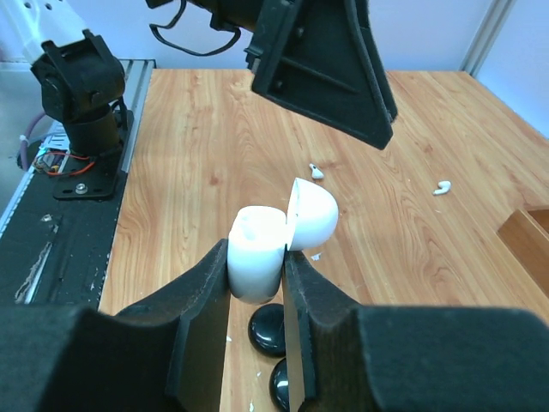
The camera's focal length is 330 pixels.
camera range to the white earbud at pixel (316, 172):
47 centimeters
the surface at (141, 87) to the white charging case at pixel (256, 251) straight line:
60 centimeters
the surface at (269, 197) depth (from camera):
44 centimeters
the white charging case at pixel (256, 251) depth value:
12 centimeters
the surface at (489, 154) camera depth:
55 centimeters
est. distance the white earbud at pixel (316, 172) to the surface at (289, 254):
36 centimeters
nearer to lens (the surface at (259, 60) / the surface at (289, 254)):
the surface at (289, 254)
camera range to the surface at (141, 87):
61 centimeters
